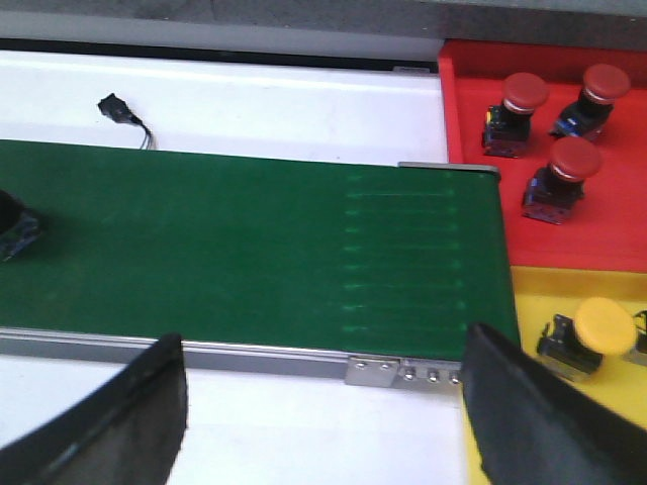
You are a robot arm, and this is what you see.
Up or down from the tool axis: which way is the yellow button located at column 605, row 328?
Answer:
Shift down.
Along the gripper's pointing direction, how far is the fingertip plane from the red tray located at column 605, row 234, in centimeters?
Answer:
Still 30.0 cm.
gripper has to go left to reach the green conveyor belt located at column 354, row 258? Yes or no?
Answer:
No
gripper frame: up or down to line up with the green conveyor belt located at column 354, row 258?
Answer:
Move down.
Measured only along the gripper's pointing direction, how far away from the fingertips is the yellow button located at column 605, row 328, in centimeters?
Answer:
16.8 cm or so.
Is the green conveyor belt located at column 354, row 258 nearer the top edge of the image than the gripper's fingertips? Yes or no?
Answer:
Yes.
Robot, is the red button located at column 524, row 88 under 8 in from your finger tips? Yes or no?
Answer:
No
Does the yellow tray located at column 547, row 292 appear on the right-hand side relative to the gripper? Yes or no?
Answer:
Yes
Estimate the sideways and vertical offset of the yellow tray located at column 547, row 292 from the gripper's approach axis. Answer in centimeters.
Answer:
Shift 18.0 cm to the right and 11.6 cm down.
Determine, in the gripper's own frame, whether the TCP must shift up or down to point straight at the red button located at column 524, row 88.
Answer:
For pointing at the red button located at column 524, row 88, the required vertical shift in the gripper's frame is up.
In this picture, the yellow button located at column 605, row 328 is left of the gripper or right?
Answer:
Going by the photo, right.
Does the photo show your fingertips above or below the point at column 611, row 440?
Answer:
The fingertips appear above the point at column 611, row 440 in the photo.
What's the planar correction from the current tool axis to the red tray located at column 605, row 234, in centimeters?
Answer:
The in-plane displacement from the gripper axis to the red tray located at column 605, row 234 amounts to 24.4 cm to the right and 8.3 cm down.
